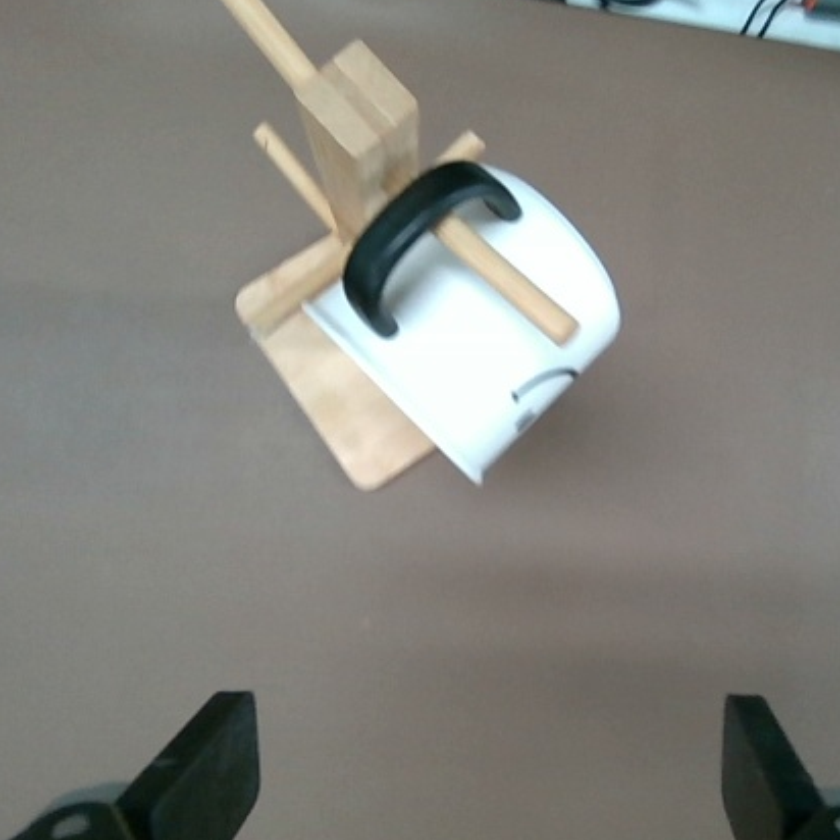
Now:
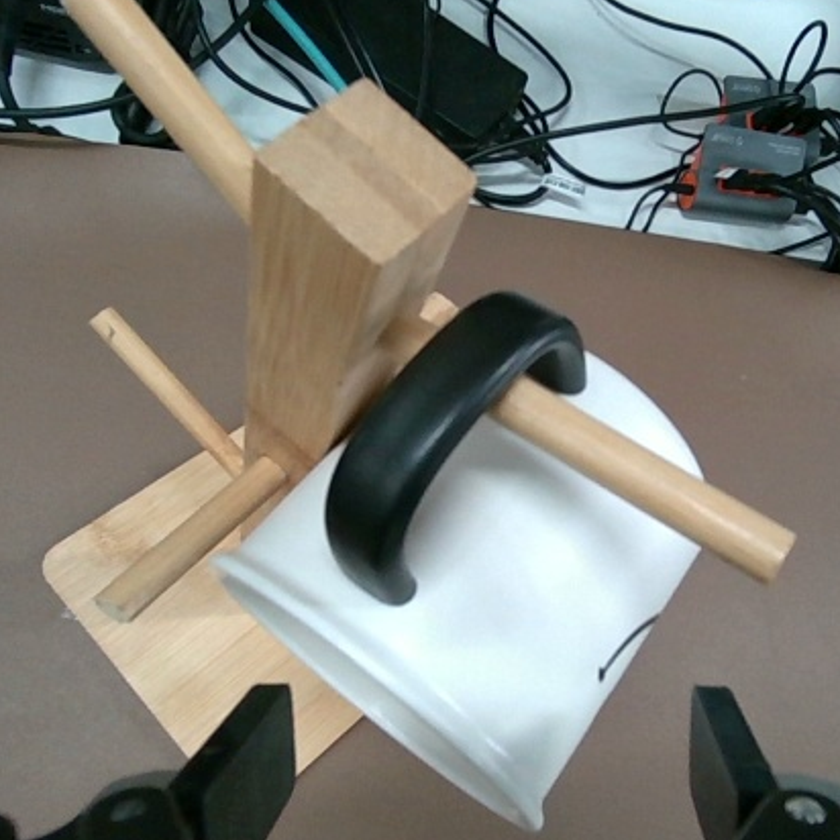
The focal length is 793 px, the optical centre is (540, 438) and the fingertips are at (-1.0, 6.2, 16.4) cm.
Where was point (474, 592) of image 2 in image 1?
[435, 335]
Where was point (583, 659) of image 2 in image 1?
[503, 386]
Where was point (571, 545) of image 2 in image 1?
[495, 318]
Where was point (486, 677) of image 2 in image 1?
[432, 390]
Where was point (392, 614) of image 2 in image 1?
[383, 348]
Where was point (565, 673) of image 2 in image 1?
[490, 392]
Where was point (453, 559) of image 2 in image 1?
[423, 315]
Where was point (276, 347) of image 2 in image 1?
[332, 184]
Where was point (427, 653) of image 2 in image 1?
[398, 372]
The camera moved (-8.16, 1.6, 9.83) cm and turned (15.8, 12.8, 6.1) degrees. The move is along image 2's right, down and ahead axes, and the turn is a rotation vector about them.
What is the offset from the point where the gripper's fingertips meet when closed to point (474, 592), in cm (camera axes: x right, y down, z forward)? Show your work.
Match in image 1: (435, 335)
Lens distortion: small
With the camera's turn undone = (435, 335) rotated by (-15.8, -12.8, -6.1) degrees = (245, 579)
Disparity in x = 245 - 474 = -229 px
Pixels from centre = 245 - 540 = -295 px
Depth = (focal length * move right - pixels from centre * move ahead) / disparity = (793 * (-8.16) - (-295) * 9.83) / (-229) = (-6470.88 - (-2899.85)) / (-229) = -3571.03 / (-229) = 15.6 cm
Right of the camera = (x - centre x) * depth / focal length = (474 - 540) * 15.6 / 793 = -1.3 cm
Down from the camera = (y - centre y) * depth / focal length = (592 - 438) * 15.6 / 793 = 3.0 cm
Offset = (right, down, depth) - fingertips = (-1.3, 3.0, 15.6) - (-1.0, 6.2, 16.4) = (-0.3, -3.2, -0.8) cm
Between the fingers? no
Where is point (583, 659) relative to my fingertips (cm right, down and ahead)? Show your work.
Match in image 1: (503, 386)
Lens distortion: small
With the camera's turn undone = (503, 386) rotated by (-15.8, -12.8, -6.1) degrees = (323, 624)
Disparity in x = 323 - 583 = -260 px
Pixels from centre = 323 - 540 = -217 px
Depth = (focal length * move right - pixels from centre * move ahead) / disparity = (793 * (-8.16) - (-217) * 9.83) / (-260) = (-6470.88 - (-2133.11)) / (-260) = -4337.77 / (-260) = 16.7 cm
Right of the camera = (x - centre x) * depth / focal length = (583 - 540) * 16.7 / 793 = 0.9 cm
Down from the camera = (y - centre y) * depth / focal length = (659 - 438) * 16.7 / 793 = 4.7 cm
Offset = (right, down, depth) - fingertips = (0.9, 4.7, 16.7) - (-1.0, 6.2, 16.4) = (1.9, -1.5, 0.3) cm
Between the fingers? maybe
